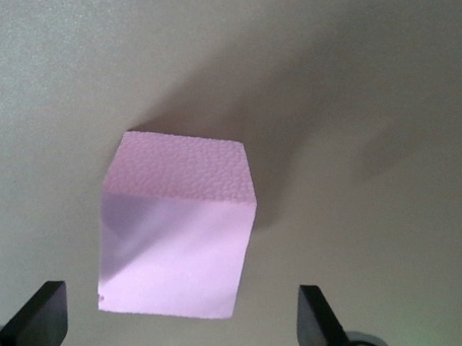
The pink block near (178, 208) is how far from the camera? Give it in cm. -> Approximately 14.9 centimeters
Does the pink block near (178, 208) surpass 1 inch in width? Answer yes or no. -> Yes
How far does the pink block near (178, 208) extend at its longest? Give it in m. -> Approximately 0.082 meters
